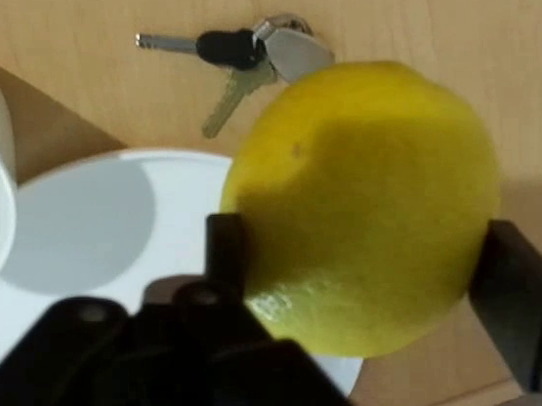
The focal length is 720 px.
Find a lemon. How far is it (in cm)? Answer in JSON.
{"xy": [360, 183], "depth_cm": 14.7}
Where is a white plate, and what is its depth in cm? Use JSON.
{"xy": [113, 210], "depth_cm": 37.1}
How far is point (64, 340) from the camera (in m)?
0.11
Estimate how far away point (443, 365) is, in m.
0.49
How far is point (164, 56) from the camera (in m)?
0.35
